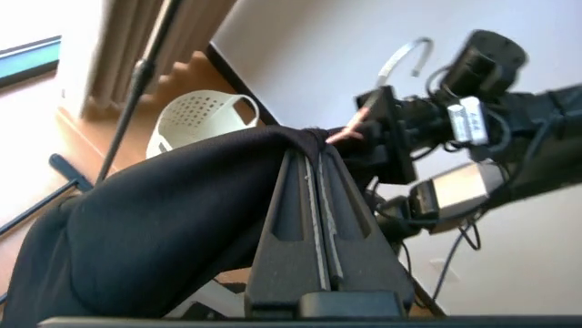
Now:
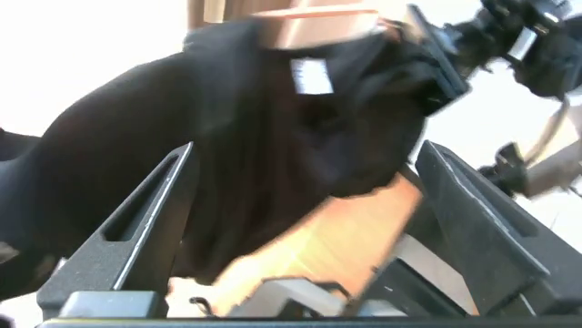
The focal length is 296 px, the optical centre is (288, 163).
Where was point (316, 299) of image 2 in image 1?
[221, 300]
